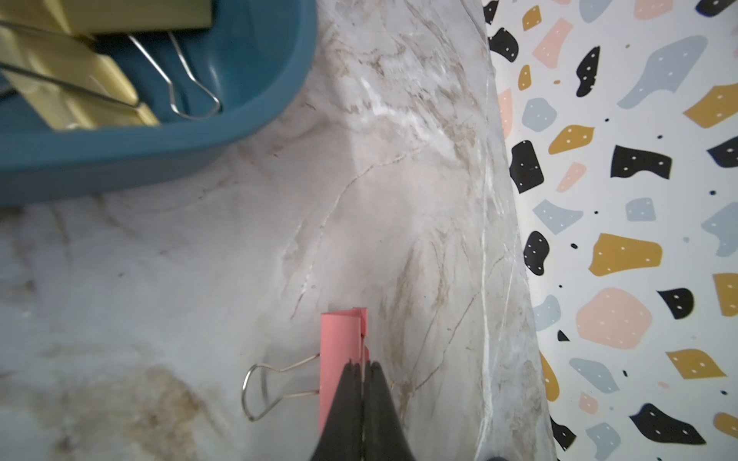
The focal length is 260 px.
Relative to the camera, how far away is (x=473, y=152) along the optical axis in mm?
255

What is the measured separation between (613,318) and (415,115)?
0.282m

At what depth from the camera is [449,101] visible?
241 millimetres

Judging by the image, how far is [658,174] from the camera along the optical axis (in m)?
0.237

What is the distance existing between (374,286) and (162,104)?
13.1 centimetres

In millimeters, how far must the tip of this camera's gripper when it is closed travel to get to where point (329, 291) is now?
53

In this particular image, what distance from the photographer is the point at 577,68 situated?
0.278m

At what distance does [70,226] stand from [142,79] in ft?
0.187

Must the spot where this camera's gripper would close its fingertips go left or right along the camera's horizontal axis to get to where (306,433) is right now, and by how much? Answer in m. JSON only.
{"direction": "left", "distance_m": 0.028}

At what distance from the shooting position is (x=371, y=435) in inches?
2.49

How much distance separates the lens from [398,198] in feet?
0.598

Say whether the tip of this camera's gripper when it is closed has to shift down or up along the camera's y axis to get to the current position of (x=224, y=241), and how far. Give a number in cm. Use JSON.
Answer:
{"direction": "up", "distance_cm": 4.5}

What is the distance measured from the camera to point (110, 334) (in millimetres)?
89

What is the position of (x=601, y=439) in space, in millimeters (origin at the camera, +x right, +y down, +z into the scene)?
(256, 211, 278)

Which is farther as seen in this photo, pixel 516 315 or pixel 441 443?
pixel 516 315

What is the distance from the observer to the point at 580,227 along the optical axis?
283 mm

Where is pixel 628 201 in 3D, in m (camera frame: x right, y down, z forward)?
(0.260, -0.025, 0.253)

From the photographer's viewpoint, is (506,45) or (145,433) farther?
(506,45)

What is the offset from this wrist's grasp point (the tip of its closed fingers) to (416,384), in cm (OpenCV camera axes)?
(3.4, 4.4, 7.3)

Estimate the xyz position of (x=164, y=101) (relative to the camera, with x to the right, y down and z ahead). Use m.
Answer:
(-0.081, -0.048, 0.104)

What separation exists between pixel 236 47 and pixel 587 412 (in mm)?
437

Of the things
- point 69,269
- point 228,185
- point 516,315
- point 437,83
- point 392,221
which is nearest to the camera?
point 69,269

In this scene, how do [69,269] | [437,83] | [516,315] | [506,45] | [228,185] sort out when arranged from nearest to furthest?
[69,269]
[228,185]
[437,83]
[516,315]
[506,45]

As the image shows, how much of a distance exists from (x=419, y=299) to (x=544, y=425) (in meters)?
0.224

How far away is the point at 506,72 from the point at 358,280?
33.7 centimetres

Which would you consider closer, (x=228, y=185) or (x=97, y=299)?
(x=97, y=299)

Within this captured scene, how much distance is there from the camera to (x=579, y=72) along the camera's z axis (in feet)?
0.907
